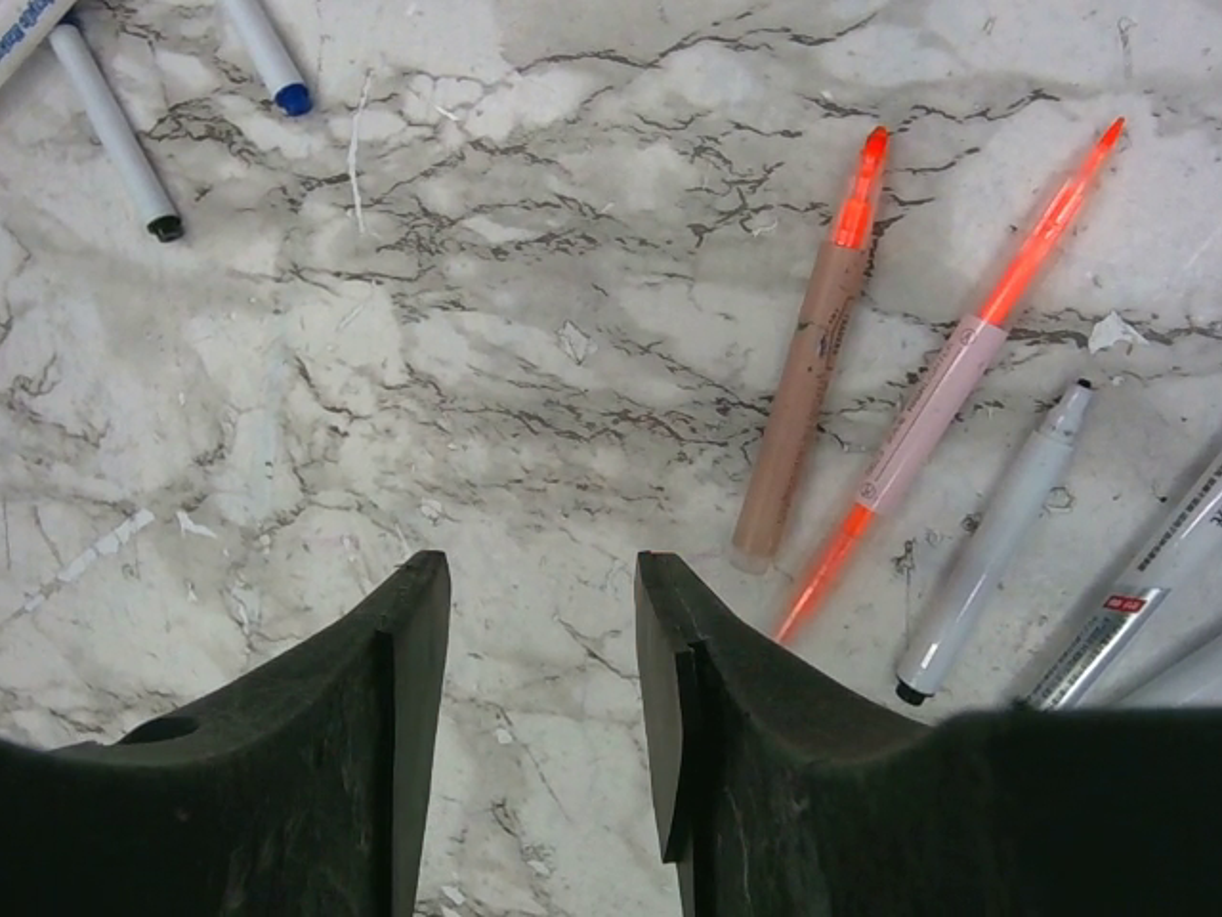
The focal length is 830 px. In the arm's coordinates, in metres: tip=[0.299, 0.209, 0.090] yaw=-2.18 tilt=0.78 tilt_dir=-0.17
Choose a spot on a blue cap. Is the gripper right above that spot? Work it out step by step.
Blue cap: at (293, 96)
Going straight down, the gripper lands at: (665, 484)
Offset right in the image ≈ -0.105 m
Offset up in the image ≈ 0.103 m
Image right, in the arm's axes = (cos(yaw), sin(yaw)) = (cos(-2.18), sin(-2.18)) = (-0.572, -0.820)
Image up, in the arm's axes = (-sin(yaw), cos(yaw)) = (0.820, -0.572)
Move = offset right * image right + offset up * image up = -0.105 * (-0.572, -0.820) + 0.103 * (0.820, -0.572) = (0.145, 0.027) m
Goal = tip + move = (0.299, 0.209) + (0.145, 0.027) = (0.444, 0.236) m
Length of the move = sqrt(0.145^2 + 0.027^2) = 0.147 m
Lined up (within 0.02 m)? 0.147 >= 0.02, so no
